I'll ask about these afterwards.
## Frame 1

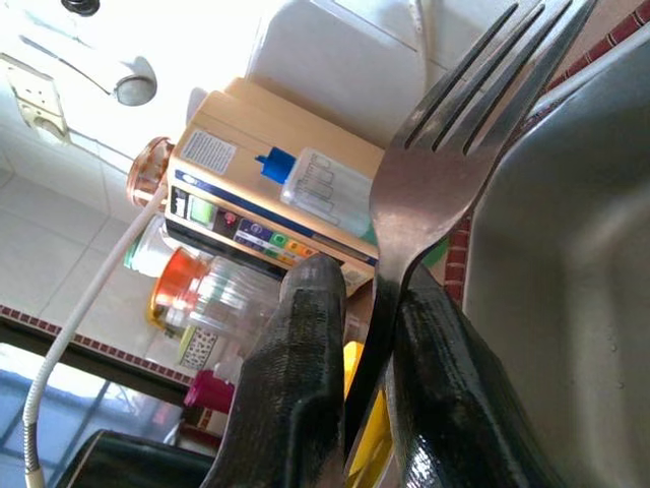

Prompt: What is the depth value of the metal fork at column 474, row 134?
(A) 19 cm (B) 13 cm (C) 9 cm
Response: C

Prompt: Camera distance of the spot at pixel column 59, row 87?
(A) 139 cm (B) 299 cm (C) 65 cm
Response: C

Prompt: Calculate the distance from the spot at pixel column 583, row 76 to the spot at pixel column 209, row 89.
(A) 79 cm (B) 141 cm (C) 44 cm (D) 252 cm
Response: C

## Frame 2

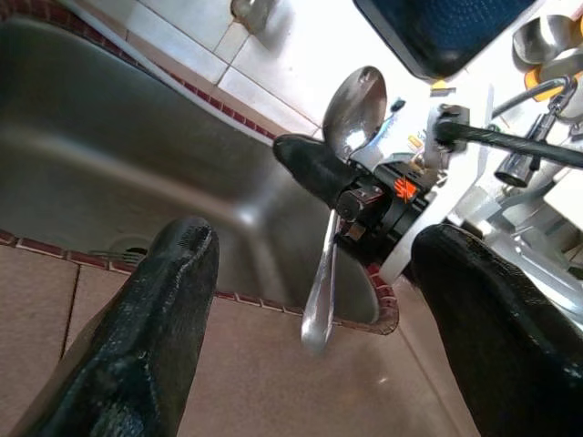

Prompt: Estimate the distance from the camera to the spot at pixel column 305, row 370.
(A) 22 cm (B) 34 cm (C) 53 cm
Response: A

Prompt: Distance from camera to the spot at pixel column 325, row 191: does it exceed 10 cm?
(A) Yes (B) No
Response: A

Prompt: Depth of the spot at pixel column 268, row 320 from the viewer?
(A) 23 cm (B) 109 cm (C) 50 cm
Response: A

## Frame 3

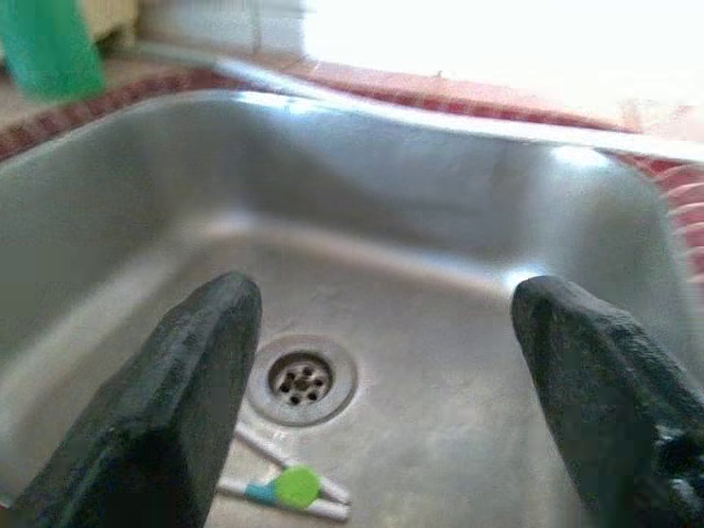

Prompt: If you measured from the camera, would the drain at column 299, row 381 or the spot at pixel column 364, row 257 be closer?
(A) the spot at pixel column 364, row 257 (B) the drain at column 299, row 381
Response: B

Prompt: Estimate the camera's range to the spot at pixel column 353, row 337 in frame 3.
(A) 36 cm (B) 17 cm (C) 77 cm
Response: A

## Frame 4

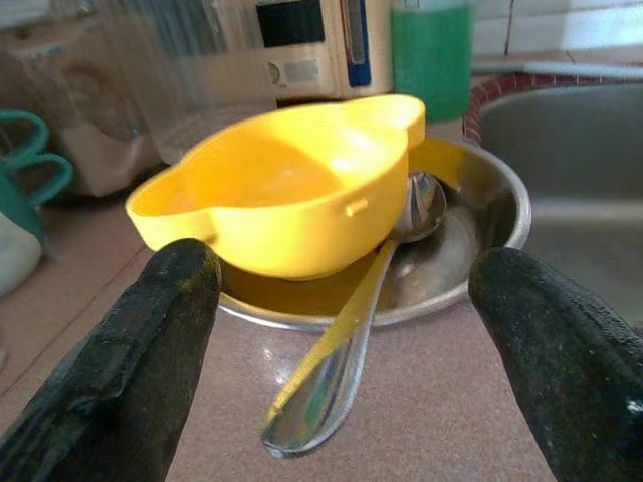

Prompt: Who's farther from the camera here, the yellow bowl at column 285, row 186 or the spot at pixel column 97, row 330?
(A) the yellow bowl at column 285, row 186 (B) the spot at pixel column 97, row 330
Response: A

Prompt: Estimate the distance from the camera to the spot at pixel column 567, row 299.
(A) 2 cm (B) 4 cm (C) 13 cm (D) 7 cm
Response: D

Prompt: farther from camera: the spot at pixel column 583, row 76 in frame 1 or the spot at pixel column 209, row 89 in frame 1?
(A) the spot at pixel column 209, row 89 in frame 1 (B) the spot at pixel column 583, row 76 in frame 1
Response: A

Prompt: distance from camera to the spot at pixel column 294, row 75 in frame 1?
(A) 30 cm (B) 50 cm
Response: B

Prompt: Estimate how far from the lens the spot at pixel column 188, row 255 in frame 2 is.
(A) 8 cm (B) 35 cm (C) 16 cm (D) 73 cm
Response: A

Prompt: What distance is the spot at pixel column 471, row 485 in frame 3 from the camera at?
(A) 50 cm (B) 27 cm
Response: B

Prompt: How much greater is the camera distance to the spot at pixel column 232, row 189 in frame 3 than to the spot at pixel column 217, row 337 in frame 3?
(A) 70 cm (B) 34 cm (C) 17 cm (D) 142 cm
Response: B

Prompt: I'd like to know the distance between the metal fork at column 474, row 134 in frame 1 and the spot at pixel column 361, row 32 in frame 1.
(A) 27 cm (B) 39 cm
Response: B

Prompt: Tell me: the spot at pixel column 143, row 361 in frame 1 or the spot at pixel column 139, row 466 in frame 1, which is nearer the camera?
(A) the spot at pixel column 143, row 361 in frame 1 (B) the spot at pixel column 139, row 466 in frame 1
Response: B

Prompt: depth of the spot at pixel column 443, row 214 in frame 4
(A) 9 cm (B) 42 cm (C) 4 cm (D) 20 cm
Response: D

